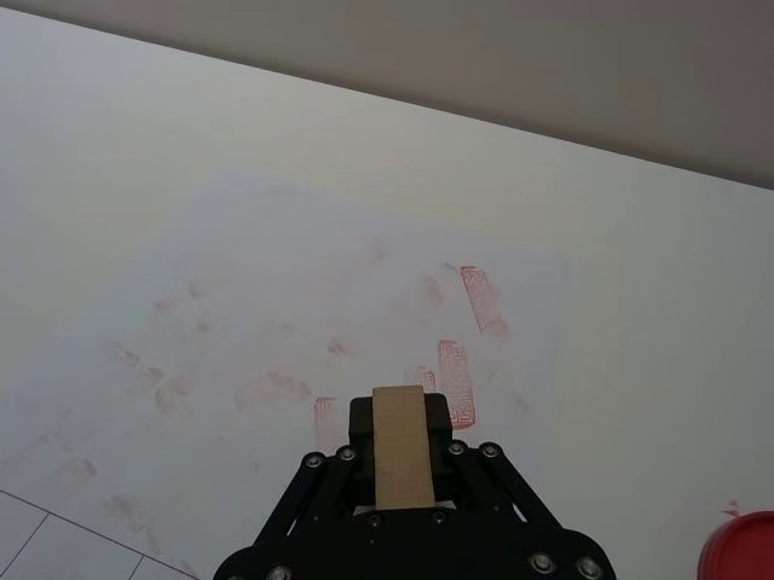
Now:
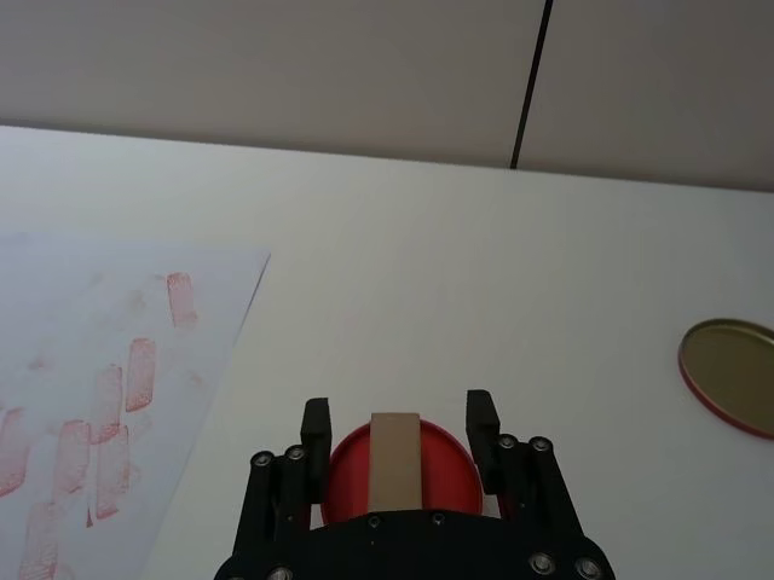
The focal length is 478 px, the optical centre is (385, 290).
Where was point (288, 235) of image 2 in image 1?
[589, 241]
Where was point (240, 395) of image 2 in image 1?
[578, 435]
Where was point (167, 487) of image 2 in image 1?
hidden
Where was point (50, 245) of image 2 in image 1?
[322, 207]
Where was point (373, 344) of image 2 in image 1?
[724, 401]
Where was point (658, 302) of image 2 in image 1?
out of view
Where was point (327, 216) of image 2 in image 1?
[630, 226]
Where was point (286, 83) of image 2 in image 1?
[588, 60]
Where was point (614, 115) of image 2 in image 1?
out of view
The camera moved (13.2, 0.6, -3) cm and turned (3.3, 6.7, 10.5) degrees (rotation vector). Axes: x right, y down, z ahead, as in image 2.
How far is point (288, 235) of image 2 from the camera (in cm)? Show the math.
Match in image 1: (589, 241)
Lens distortion: small
Without the rotation = (589, 241) rotated by (-3.3, -6.7, -10.5) degrees = (516, 240)
Disparity in x = 516 - 288 = 228 px
Pixels from centre = 516 - 385 = 131 px
Depth = (focal length · move right - pixels from centre · move ahead) / disparity = (478 · 13.2 - 131 · (-3)) / 228 = (6309.6 - (-393)) / 228 = 6702.6 / 228 = 29.4 cm
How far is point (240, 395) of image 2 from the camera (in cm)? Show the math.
Match in image 1: (578, 435)
Lens distortion: small
Without the rotation = (578, 435) rotated by (-3.3, -6.7, -10.5) degrees = (543, 427)
Disparity in x = 543 - 240 = 303 px
Pixels from centre = 543 - 385 = 158 px
Depth = (focal length · move right - pixels from centre · move ahead) / disparity = (478 · 13.2 - 158 · (-3)) / 303 = (6309.6 - (-474)) / 303 = 6783.6 / 303 = 22.4 cm
